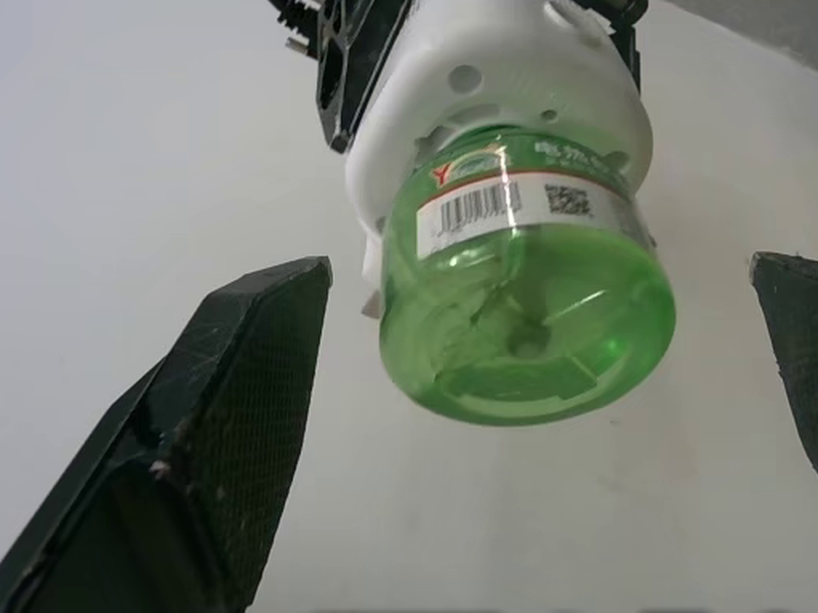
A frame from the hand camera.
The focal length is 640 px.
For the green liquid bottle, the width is 0.05 m.
